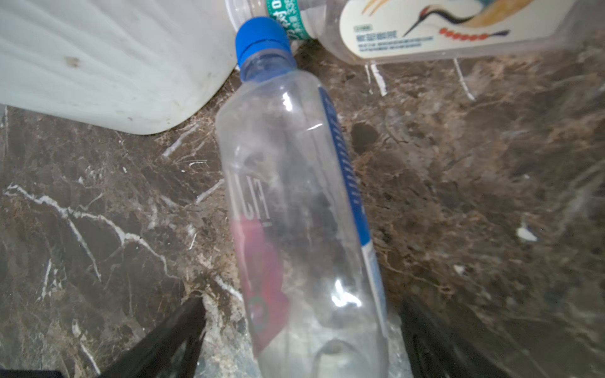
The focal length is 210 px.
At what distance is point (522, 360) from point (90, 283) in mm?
316

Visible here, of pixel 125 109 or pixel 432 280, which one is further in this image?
pixel 125 109

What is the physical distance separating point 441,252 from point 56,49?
20.0 centimetres

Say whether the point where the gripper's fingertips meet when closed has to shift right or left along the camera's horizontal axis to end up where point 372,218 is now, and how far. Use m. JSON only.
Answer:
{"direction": "right", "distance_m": 0.040}

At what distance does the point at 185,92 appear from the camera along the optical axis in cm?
14.7

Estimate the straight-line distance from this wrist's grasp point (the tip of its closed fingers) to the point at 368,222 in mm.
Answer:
56

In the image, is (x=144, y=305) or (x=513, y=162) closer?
(x=513, y=162)

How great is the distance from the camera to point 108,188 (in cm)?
20.2

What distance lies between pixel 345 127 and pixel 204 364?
0.179 m

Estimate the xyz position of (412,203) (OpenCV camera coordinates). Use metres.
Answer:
(0.059, 0.009, 0.112)

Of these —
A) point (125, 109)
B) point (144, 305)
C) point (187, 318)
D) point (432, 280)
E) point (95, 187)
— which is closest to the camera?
point (187, 318)

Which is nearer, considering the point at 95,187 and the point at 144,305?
the point at 144,305

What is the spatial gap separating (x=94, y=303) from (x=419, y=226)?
27.9 centimetres

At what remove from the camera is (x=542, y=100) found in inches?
3.84

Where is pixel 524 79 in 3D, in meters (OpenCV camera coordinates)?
(0.106, -0.048, 0.100)

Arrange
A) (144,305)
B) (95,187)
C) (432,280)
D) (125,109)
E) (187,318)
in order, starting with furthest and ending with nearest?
(95,187) > (144,305) > (125,109) > (432,280) > (187,318)

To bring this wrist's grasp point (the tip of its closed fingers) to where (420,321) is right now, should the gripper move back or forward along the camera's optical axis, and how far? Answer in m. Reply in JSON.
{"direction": "back", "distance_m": 0.017}

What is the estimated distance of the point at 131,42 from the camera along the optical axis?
0.351 feet

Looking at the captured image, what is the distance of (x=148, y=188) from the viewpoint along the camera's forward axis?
18.3 cm

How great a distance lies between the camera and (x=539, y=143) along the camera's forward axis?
0.097 meters

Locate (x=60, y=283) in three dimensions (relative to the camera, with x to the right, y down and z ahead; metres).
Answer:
(-0.247, 0.093, 0.216)

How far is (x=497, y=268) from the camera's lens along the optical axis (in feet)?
0.322

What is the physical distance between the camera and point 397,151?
0.384 feet

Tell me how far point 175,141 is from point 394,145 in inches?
6.64

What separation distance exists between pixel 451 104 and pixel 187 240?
19.1 cm

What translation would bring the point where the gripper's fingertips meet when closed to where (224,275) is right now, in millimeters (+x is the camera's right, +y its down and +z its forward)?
(-54, 8, 55)

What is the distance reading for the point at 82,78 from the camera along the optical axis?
0.358 ft
